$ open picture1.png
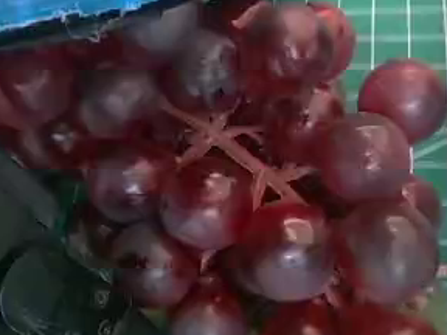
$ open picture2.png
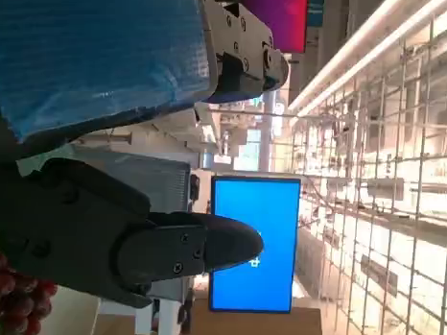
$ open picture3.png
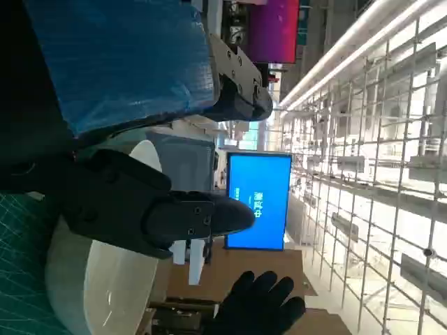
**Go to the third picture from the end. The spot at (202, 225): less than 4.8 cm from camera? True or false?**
False

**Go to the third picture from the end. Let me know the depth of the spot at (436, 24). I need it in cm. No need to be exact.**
Roughly 17 cm

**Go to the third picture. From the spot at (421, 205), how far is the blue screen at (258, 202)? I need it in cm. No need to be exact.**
Roughly 219 cm

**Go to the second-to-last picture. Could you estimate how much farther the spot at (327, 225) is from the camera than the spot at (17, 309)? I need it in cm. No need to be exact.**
Roughly 478 cm

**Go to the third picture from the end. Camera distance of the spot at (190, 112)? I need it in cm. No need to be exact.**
Roughly 11 cm

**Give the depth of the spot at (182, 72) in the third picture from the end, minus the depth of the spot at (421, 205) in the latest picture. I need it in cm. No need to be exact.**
-260 cm

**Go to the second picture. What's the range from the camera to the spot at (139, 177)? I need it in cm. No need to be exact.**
Roughly 117 cm

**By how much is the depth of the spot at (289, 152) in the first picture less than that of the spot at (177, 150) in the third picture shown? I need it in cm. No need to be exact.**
110 cm

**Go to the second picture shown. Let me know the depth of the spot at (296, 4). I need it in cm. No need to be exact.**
Roughly 175 cm

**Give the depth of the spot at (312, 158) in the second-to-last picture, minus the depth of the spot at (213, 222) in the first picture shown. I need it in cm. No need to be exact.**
516 cm

